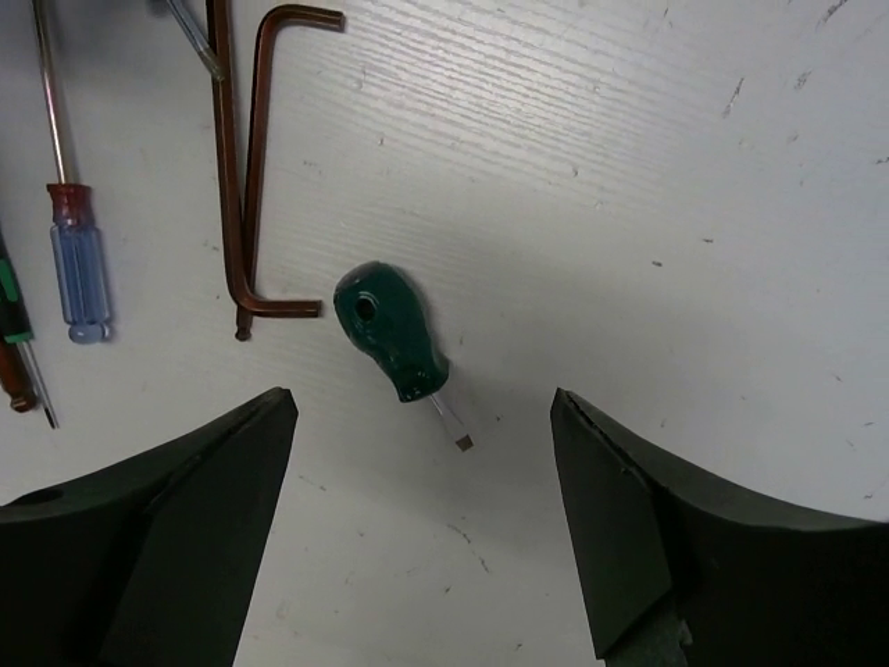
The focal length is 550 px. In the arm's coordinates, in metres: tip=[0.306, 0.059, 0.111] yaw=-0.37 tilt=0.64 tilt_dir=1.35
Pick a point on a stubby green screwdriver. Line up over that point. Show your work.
Stubby green screwdriver: pixel (386, 325)
Spot straight below the gripper: (455, 324)
Offset right in the image ≈ -0.026 m
Offset up in the image ≈ 0.005 m
Image right, in the arm's axes = (cos(yaw), sin(yaw)) = (cos(-0.37), sin(-0.37)) = (0.932, -0.362)
Image up, in the arm's axes = (-sin(yaw), cos(yaw)) = (0.362, 0.932)
Move = offset right × image right + offset up × image up = -0.026 × (0.932, -0.362) + 0.005 × (0.362, 0.932) = (-0.022, 0.014) m
New position = tip + move = (0.306, 0.059) + (-0.022, 0.014) = (0.284, 0.073) m
Length of the move = √((-0.022)² + 0.014²) = 0.026 m
Lined up before moving (within 0.02 m)? 0.026 ≥ 0.02, so no
